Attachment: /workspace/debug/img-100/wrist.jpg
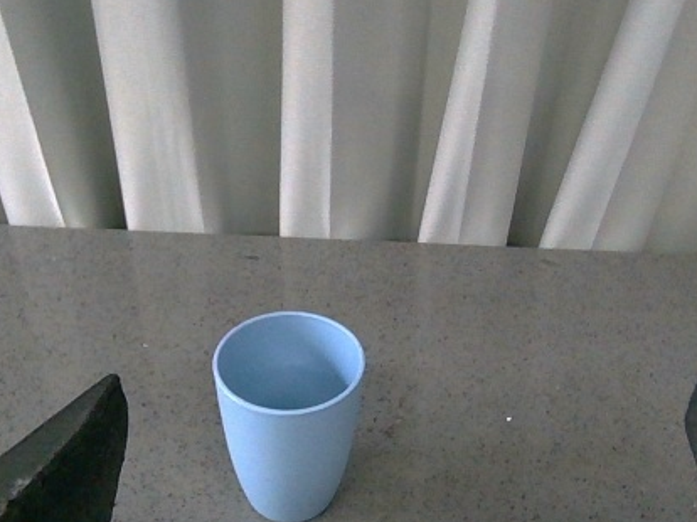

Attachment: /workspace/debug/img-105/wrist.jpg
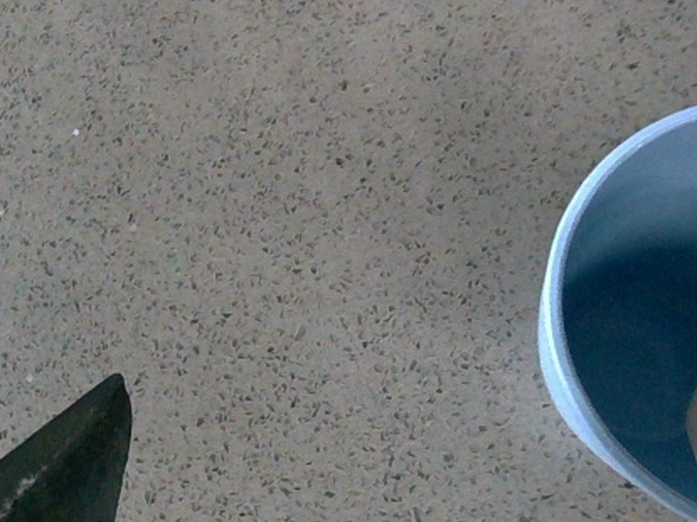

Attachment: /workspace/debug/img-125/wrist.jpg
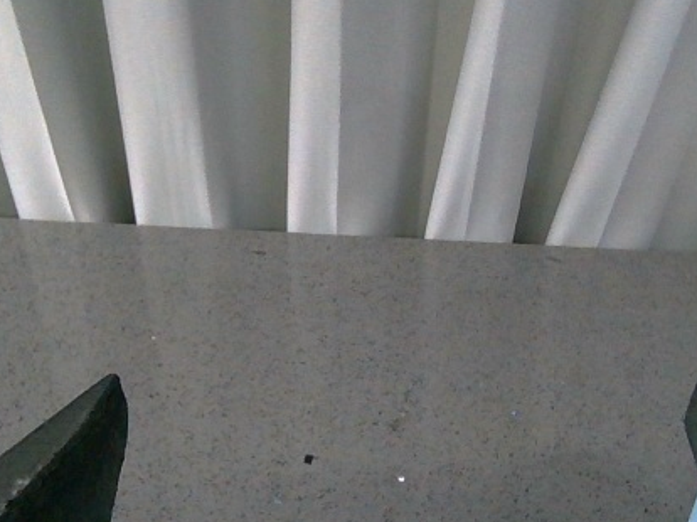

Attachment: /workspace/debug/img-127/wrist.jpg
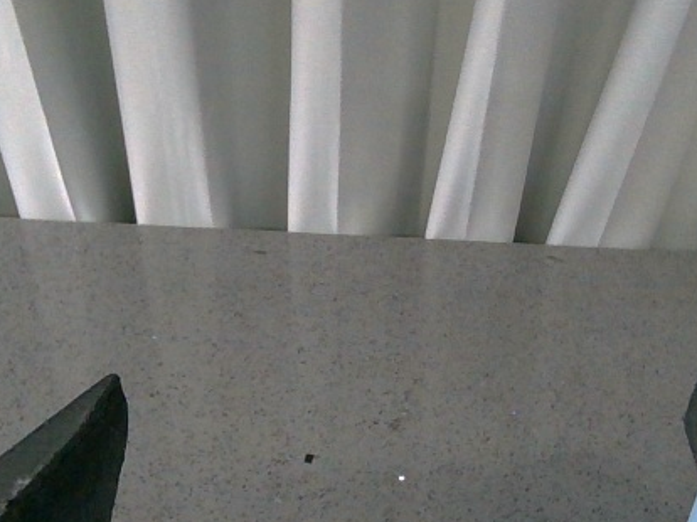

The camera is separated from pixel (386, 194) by 64.6 cm.
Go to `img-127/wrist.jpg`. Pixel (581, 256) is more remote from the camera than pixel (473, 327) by 9.7 cm.
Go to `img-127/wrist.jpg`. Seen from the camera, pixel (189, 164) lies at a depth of 61.5 cm.
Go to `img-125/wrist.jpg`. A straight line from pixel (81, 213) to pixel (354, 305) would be 29.4 cm long.
